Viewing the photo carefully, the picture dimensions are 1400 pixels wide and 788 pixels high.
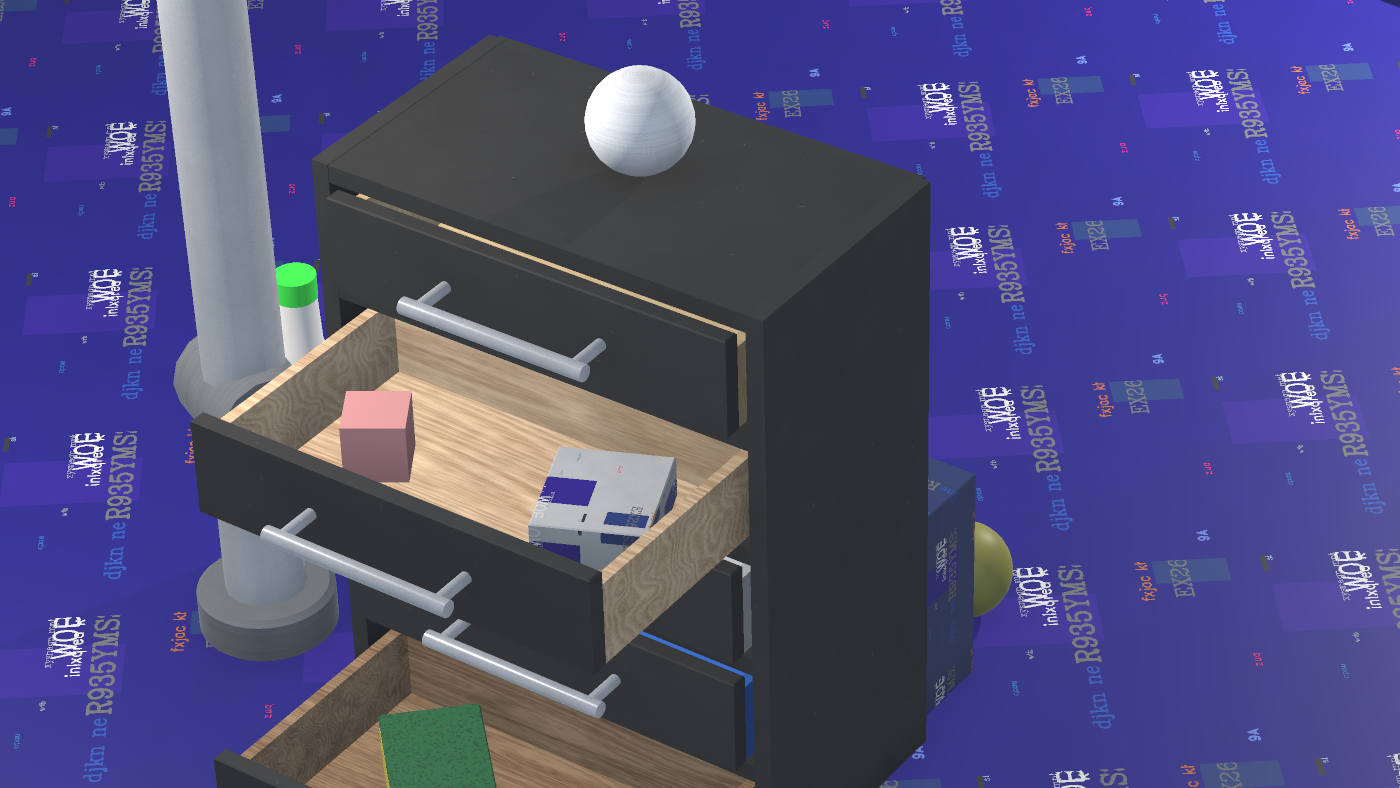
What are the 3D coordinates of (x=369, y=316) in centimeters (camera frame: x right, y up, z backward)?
(-20.6, 4.8, -267.6)

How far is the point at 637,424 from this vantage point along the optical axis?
8.580 ft

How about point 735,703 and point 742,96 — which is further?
point 742,96

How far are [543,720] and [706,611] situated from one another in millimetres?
236

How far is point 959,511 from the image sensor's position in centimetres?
279.0

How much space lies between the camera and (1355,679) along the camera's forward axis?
2.868 meters

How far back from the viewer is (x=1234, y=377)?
3165 mm

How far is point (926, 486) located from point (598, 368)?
27.1 centimetres

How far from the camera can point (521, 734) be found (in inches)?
110.57

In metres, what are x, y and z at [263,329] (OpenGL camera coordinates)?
(-0.283, 0.042, -2.786)

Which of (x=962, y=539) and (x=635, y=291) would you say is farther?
(x=962, y=539)

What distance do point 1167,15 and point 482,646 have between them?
1.130 metres

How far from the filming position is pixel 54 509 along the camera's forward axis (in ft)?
10.049

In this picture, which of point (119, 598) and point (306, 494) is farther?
point (119, 598)

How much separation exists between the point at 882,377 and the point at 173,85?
48.2 centimetres

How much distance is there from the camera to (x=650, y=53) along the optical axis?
3.578m

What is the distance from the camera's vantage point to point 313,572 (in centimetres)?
293.5
